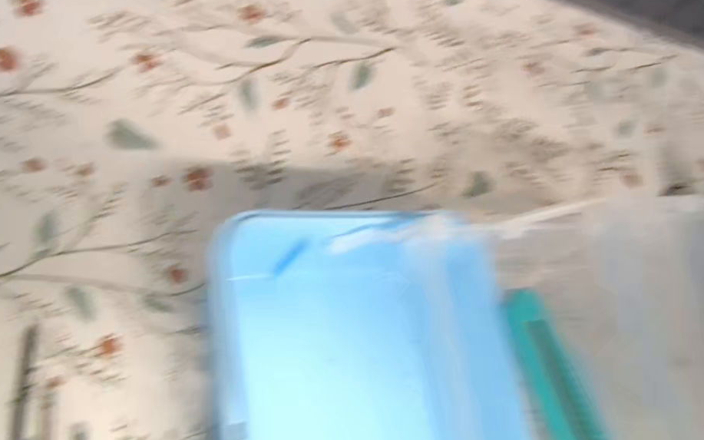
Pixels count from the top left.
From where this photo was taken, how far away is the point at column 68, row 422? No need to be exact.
Along the camera's viewing axis, the point at column 68, row 422 is 23 centimeters out.
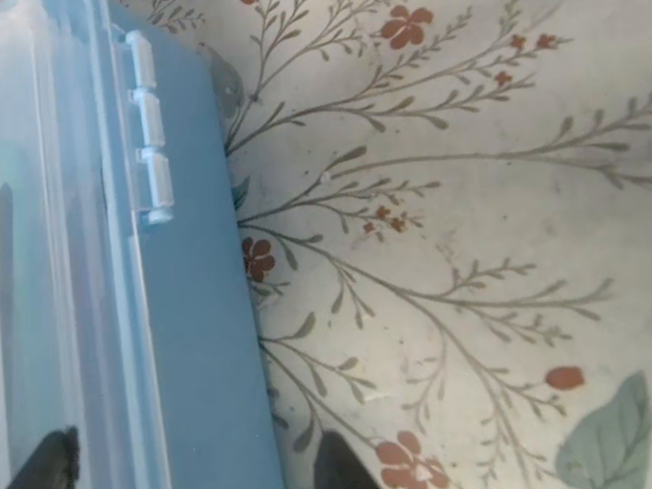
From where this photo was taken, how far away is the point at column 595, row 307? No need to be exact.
Along the camera's viewing axis, the point at column 595, row 307 is 16 centimeters out.
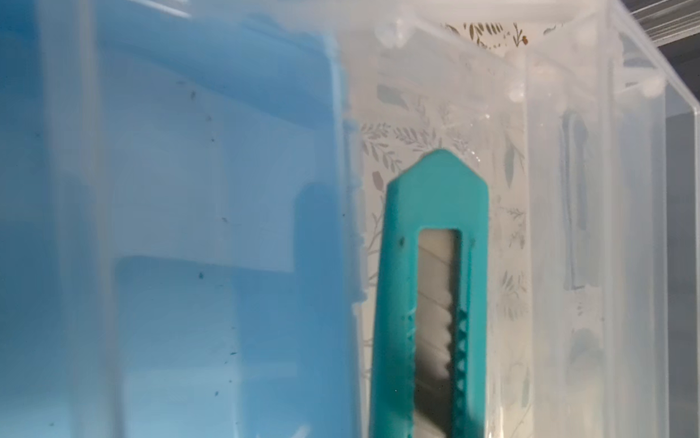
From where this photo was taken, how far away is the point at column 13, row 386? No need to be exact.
Along the camera's viewing axis, the point at column 13, row 386 is 12 centimeters out.
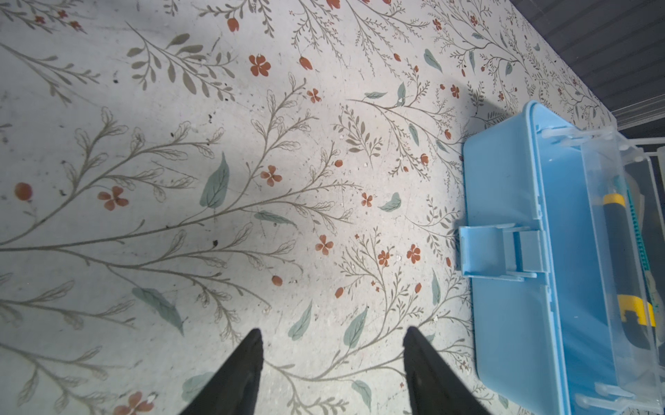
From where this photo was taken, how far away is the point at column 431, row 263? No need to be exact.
Along the camera's viewing axis, the point at column 431, row 263 is 23 centimeters out.
